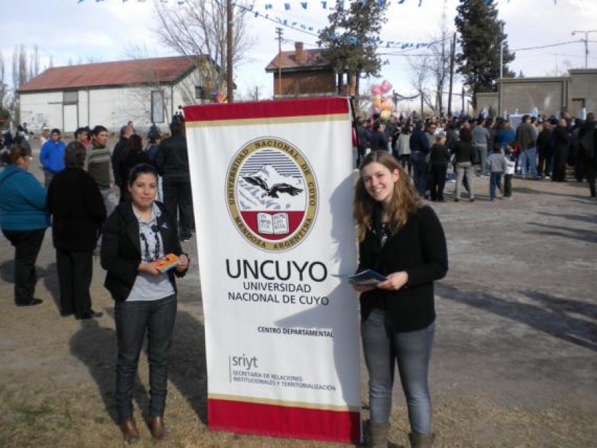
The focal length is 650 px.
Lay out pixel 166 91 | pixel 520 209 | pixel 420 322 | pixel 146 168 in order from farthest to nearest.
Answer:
pixel 166 91 > pixel 520 209 > pixel 146 168 > pixel 420 322

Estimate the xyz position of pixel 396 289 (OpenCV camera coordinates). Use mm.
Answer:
(500, 337, 3333)

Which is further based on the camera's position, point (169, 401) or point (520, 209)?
point (520, 209)

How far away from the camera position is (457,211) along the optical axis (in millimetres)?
13997

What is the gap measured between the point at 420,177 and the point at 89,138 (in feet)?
27.0

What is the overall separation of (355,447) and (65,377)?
8.35 ft

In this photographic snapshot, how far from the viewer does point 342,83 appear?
174ft

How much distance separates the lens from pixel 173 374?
519cm

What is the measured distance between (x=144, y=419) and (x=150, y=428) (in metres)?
0.30

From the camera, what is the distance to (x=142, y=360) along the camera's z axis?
553cm

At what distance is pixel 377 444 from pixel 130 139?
26.2ft

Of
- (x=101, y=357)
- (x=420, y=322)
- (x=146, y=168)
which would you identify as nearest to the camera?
(x=420, y=322)

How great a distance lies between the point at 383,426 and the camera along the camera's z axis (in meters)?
3.67

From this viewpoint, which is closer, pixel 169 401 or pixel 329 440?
pixel 329 440

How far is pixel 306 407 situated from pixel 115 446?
4.00ft

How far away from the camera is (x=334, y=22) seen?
161 ft

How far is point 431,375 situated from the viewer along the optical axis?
5018mm

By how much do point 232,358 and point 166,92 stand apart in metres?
54.4

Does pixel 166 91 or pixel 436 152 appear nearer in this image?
pixel 436 152

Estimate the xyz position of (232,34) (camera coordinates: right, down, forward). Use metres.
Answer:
(-2.98, -8.61, 29.40)

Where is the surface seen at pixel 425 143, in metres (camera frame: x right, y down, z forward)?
(3.12, -1.99, 15.99)

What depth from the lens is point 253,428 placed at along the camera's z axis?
162 inches

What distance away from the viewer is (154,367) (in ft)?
13.4
